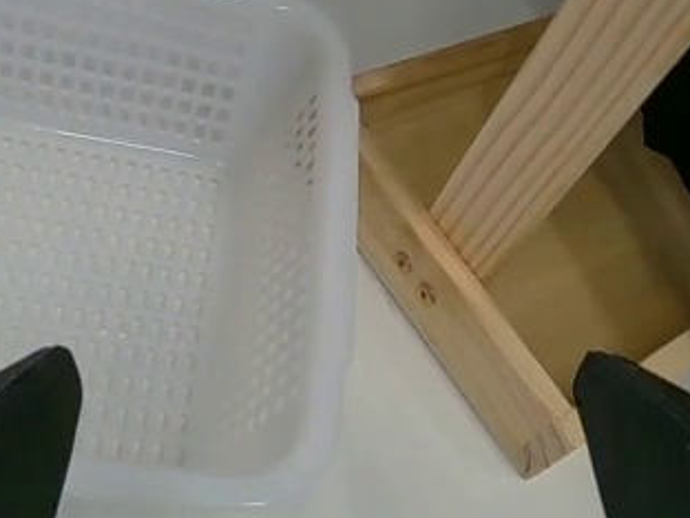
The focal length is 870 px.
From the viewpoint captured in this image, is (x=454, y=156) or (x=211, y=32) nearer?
(x=211, y=32)

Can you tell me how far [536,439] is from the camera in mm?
425

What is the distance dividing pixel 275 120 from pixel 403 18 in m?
0.195

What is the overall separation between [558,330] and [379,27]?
0.245m

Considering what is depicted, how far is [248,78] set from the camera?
0.456m

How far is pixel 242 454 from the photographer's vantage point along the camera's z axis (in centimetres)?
35.4

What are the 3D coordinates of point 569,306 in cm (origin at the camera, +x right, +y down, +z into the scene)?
(13.3, 2.8, 51.0)

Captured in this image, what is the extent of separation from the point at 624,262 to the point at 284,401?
0.288 m

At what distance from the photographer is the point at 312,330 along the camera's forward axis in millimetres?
344

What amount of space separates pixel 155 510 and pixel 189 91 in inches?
8.56

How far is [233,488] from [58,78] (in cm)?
26.2

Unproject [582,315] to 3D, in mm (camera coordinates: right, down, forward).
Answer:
(141, 33, 510)

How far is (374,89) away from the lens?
49.1cm

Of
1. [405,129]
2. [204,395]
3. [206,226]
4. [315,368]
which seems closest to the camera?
[315,368]

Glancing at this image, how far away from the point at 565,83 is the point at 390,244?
0.153 metres

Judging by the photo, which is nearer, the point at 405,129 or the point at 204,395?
the point at 204,395

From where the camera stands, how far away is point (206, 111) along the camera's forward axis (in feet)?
1.560

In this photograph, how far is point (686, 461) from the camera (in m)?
0.105

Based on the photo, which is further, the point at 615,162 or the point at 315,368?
the point at 615,162

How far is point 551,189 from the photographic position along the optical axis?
1.291ft

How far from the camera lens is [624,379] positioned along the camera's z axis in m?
0.130

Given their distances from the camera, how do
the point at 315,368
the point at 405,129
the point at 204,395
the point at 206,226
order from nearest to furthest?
the point at 315,368 < the point at 204,395 < the point at 206,226 < the point at 405,129

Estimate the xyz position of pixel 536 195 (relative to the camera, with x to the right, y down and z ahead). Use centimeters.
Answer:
(8.9, -2.9, 40.0)
